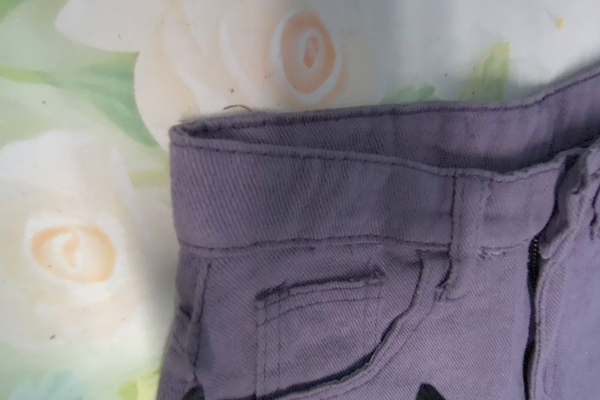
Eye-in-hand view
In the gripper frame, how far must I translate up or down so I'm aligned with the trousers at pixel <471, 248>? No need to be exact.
up 15mm
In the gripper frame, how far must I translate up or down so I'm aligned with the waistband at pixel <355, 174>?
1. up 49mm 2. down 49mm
1
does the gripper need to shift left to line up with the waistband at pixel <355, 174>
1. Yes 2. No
2
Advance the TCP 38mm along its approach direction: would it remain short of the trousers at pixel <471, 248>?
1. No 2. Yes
2
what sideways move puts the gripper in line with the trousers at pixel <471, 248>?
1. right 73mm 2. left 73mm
1
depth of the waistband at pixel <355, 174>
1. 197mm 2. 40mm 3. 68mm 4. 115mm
4
